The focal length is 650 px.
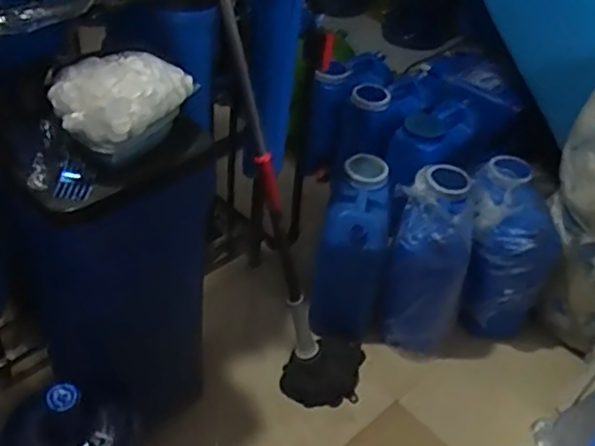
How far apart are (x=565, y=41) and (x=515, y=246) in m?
0.757

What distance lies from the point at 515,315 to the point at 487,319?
72 millimetres

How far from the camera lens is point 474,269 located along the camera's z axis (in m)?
1.654

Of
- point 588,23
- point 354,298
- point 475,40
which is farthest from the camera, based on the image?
point 475,40

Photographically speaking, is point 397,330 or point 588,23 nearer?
point 397,330

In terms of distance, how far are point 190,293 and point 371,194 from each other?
506 millimetres

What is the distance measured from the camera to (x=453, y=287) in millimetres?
1606

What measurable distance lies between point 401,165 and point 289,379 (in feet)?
2.424

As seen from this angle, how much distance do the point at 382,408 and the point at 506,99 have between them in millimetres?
1101

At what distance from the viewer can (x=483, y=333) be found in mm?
1731

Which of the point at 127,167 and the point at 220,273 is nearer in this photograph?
the point at 127,167

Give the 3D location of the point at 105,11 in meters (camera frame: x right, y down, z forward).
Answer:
(-0.310, -0.341, 1.029)

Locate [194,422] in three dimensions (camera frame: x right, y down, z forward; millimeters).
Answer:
(-269, 521, 1681)

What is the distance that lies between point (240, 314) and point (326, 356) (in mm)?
319

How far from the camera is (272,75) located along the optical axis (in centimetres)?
133.5

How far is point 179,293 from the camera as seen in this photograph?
4.955ft

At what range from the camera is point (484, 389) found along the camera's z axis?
5.350 ft

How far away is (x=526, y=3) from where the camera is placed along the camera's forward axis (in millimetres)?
1947

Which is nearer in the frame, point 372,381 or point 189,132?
point 189,132

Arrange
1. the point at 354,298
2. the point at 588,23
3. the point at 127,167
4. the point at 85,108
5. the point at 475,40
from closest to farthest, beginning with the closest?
the point at 85,108 → the point at 127,167 → the point at 354,298 → the point at 588,23 → the point at 475,40

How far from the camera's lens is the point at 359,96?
1.950m

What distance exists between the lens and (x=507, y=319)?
1.702 meters

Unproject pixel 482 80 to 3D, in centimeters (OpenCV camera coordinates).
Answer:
(62.8, -48.4, 220.1)
